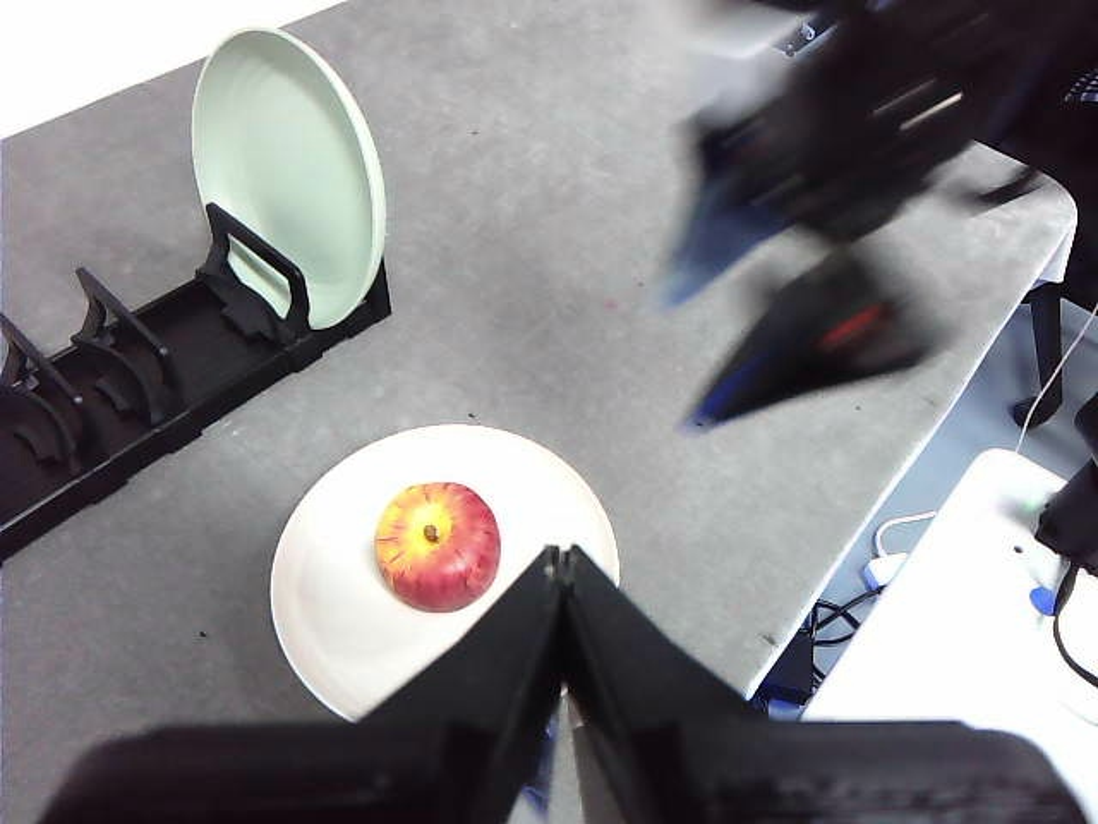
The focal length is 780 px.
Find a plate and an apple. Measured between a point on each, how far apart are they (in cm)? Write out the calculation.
Plate: at (355, 642), depth ~ 45.0 cm
Apple: at (436, 541), depth ~ 46.1 cm
Gap across the image ~ 7.1 cm
Depth gap = 46.1 - 45.0 = 1.1 cm
Straight-line distance = sqrt(gap across the image**2 + depth gap**2) = sqrt(7.1**2 + 1.1**2) = 7.2 cm
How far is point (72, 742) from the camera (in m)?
0.411
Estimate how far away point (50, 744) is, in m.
0.409
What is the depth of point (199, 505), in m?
0.501
